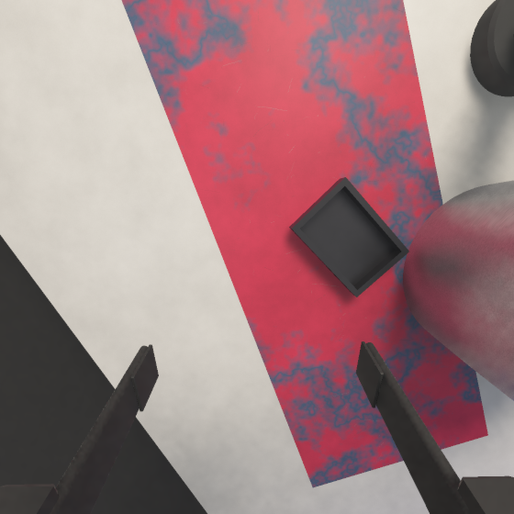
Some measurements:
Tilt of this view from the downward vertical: 12 deg
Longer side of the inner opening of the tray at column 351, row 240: 0.091 meters
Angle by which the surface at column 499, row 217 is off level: 88 deg
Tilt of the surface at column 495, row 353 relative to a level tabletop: 89 deg
